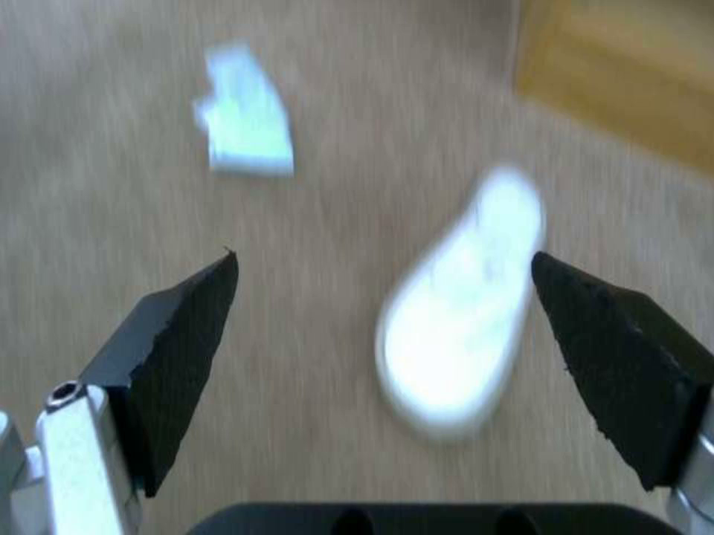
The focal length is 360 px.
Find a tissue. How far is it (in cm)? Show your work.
Position in the image: (250, 131)
Opposite edges: (196, 120), (284, 107)
Span in the image = √((284 - 196)² + (120 - 107)²) = 89 px
Physical span ≈ 10.6 cm
Distance from the camera = focal length × physical span / span in the image = 360 × 10.6 / 89 = 42.9 cm
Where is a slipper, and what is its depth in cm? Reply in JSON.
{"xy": [461, 342], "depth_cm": 35.6}
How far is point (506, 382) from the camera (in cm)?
36.7
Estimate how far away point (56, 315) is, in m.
0.32
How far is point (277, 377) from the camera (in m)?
0.33
